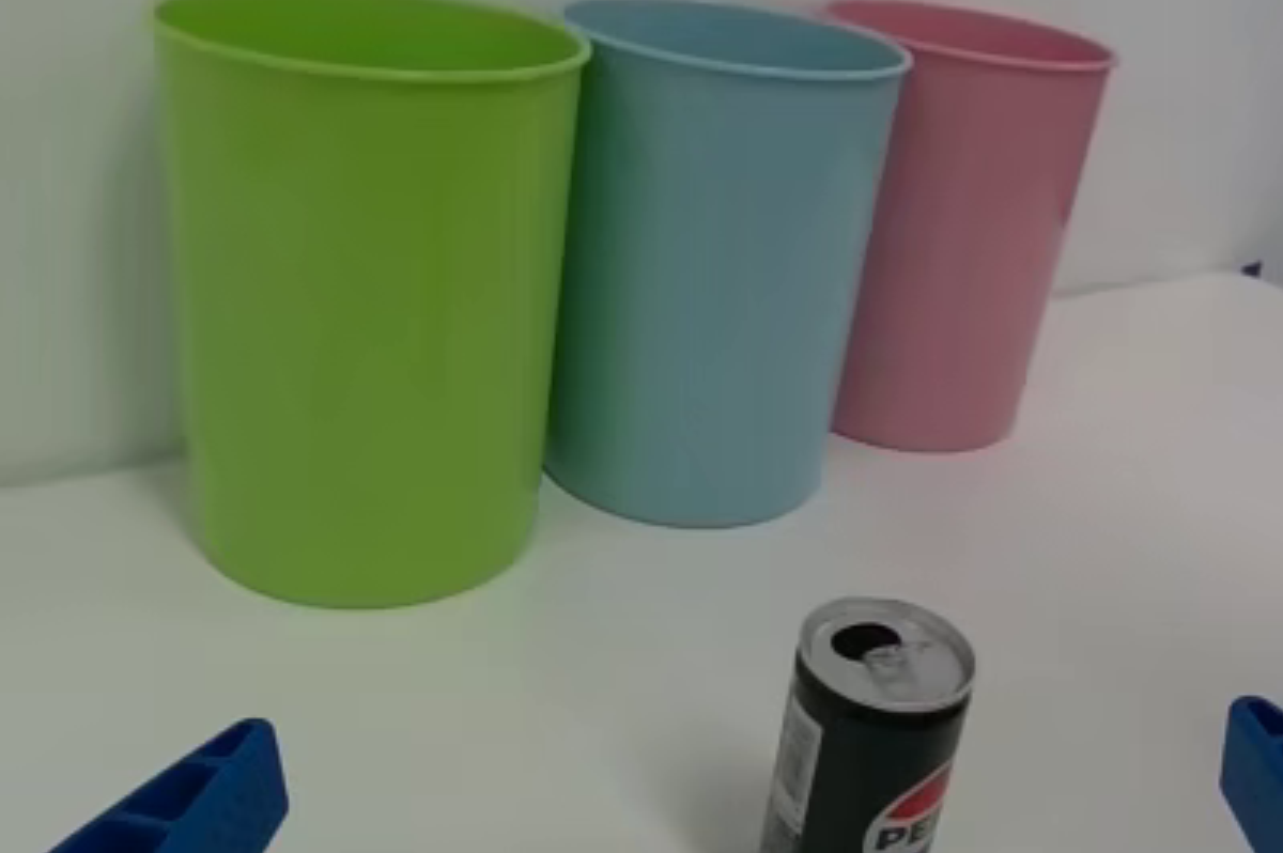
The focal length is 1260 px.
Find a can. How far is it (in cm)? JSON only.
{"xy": [861, 777], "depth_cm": 35.6}
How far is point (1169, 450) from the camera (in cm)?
76.0
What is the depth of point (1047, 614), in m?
0.582
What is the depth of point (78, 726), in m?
0.439
